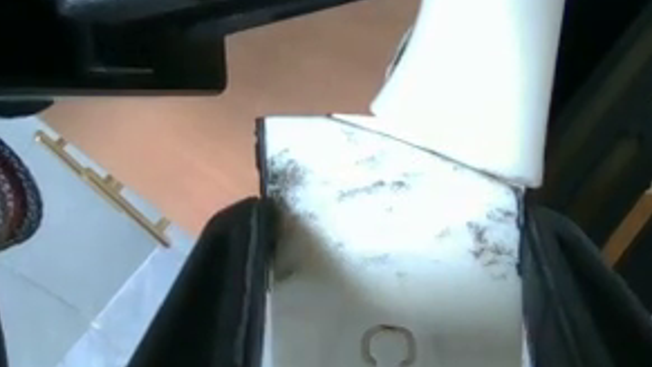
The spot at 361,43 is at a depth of 56.4 centimeters.
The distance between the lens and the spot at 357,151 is 14.8 centimeters.
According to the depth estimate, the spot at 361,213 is 14.8 centimeters from the camera.
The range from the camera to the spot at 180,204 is 54.6 centimeters.
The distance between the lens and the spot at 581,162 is 23.7 centimeters.
